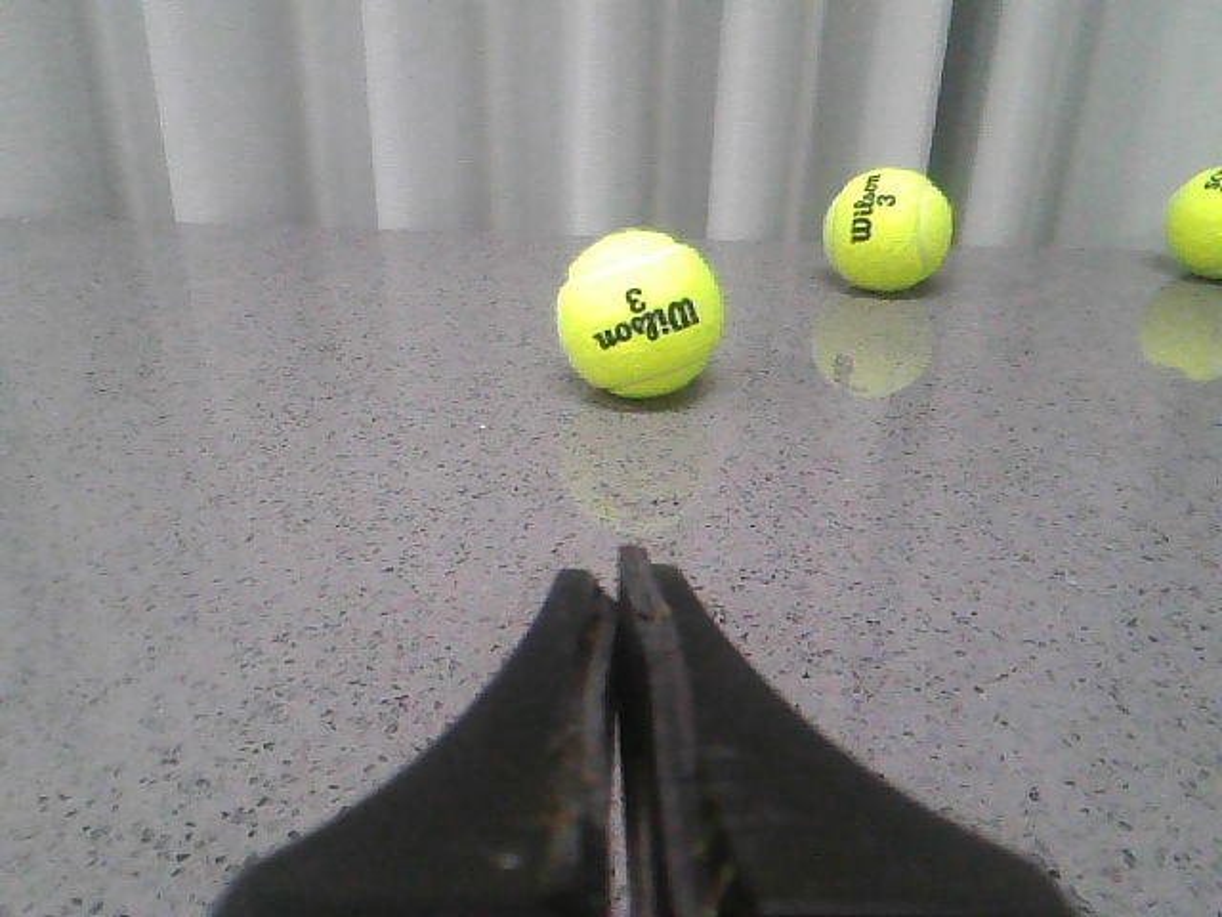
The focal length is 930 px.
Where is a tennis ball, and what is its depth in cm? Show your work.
Position in the image: (638, 304)
Opposite edges: (602, 389), (676, 240)
Span in pixels = sqrt((676 - 602)**2 + (389 - 240)**2) = 166 px
Real span ~ 6.6 cm
Depth = focal length * real span / span in pixels = 930 * 6.6 / 166 = 37.0 cm
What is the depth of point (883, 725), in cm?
22.0
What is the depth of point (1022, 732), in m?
0.22
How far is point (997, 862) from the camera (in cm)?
6.2
